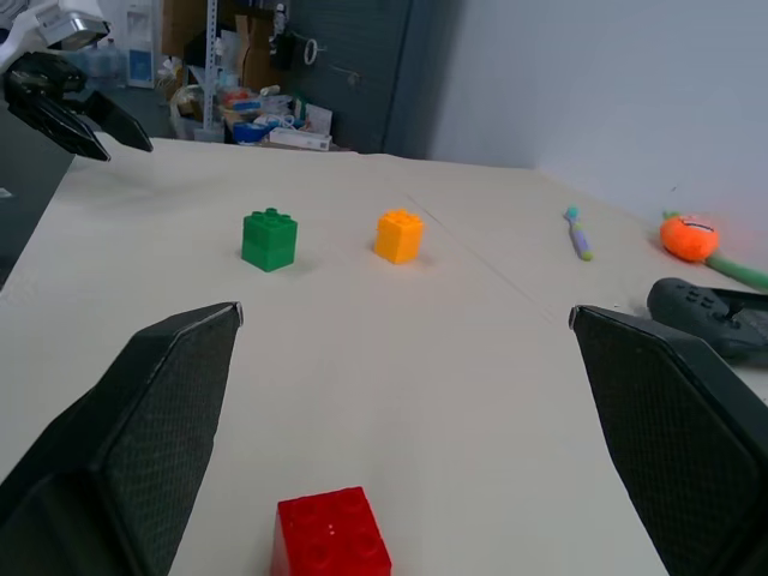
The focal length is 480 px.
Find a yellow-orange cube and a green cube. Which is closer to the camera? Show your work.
Yellow-orange cube: at (401, 228), depth ≈ 42.1 cm
Green cube: at (270, 233), depth ≈ 36.4 cm
Comparison: 36.4 < 42.1
Closer to the camera: green cube
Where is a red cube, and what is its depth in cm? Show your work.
Pixel: (327, 533)
Edge pixels: (276, 531), (378, 531)
Size in the image = 378 - 276 = 102 px
Real size ≈ 3.2 cm
Depth = focal length * real size / size in the image = 480 * 3.2 / 102 = 15.1 cm
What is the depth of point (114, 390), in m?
0.062
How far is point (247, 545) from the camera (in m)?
0.178
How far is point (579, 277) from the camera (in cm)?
49.3
